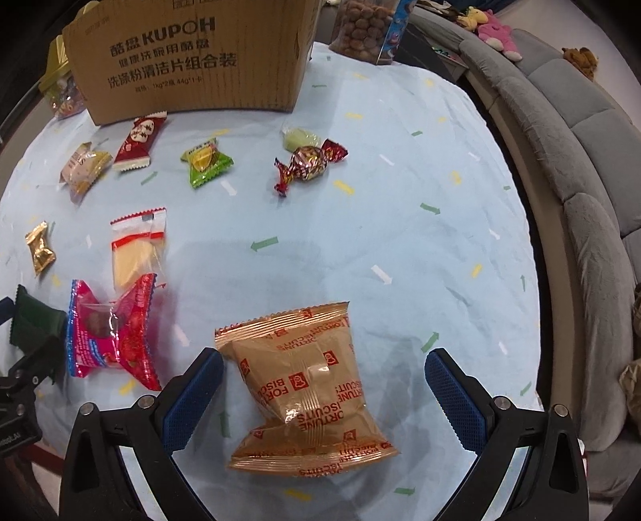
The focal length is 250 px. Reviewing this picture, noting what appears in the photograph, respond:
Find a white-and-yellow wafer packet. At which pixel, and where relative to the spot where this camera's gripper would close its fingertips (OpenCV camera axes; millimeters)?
[136,249], offset (-111, -52, -17)

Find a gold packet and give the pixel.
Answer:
(39,247)

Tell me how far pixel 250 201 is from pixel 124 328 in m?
0.103

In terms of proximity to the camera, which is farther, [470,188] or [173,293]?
[470,188]

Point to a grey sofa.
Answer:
[592,180]

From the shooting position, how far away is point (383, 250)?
0.147 metres

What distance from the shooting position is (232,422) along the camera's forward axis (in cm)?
10.3

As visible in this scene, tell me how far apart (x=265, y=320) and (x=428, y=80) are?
14.75 inches

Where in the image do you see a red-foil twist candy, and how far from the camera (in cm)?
(308,164), 14.3 cm

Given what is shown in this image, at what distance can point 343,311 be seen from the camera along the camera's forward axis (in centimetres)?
11.6

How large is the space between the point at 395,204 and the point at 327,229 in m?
0.053

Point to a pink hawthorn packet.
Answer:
[109,330]

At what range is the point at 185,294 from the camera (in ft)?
0.394

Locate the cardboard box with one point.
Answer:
[188,55]

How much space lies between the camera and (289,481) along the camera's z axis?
9.6 cm

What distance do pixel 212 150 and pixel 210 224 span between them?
0.169 feet

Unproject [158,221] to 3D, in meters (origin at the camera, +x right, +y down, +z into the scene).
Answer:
(-0.106, -0.035, 0.129)

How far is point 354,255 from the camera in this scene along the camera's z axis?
0.142 meters

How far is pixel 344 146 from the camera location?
0.171 m

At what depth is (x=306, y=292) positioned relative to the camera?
13.1 cm

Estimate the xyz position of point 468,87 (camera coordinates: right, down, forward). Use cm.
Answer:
(92.2, -120.6, 102.9)

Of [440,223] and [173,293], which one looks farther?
[440,223]

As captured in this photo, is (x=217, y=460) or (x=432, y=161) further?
(x=432, y=161)
